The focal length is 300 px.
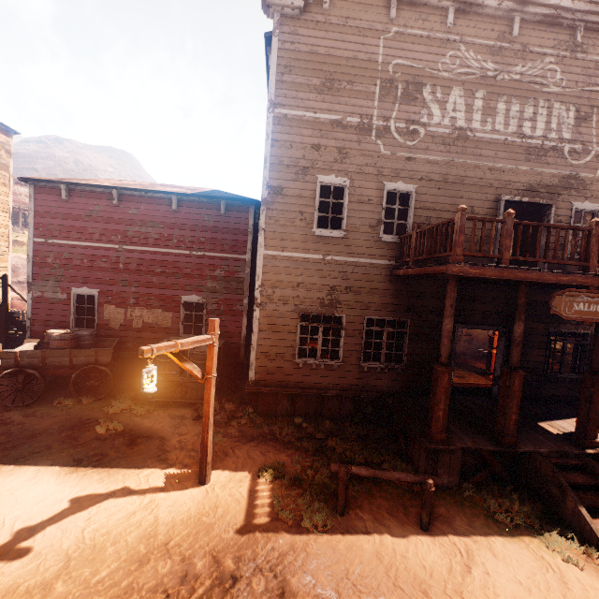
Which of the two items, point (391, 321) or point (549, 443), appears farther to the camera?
point (391, 321)

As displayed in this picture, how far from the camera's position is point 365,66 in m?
8.59

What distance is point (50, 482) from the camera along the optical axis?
19.1 ft

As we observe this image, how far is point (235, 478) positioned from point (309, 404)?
3433 millimetres

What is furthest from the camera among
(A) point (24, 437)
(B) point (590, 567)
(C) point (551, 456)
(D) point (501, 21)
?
(D) point (501, 21)

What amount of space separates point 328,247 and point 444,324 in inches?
153

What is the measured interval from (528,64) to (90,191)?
14978mm

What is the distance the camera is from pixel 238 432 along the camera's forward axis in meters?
8.19

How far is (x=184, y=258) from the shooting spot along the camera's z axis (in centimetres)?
1143

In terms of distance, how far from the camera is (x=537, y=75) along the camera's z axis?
8969 millimetres

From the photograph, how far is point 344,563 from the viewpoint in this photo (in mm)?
4602

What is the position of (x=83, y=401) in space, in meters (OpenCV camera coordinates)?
(-6.61, 3.14, 9.18)

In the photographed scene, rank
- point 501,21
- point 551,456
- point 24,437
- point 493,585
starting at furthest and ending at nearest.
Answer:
1. point 501,21
2. point 24,437
3. point 551,456
4. point 493,585

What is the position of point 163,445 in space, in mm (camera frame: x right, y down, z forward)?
(-3328, 3580, 7320)

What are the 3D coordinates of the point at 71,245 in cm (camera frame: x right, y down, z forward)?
(-845, -199, 1110)

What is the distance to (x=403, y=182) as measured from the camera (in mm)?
8898

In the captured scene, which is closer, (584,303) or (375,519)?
(375,519)

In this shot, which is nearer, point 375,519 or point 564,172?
point 375,519

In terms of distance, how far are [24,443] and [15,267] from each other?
28948 millimetres

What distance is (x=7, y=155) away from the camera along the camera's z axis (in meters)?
16.0

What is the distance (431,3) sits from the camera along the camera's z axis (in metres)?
8.53

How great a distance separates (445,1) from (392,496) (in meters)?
13.0

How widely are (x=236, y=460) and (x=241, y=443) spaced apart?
715 mm
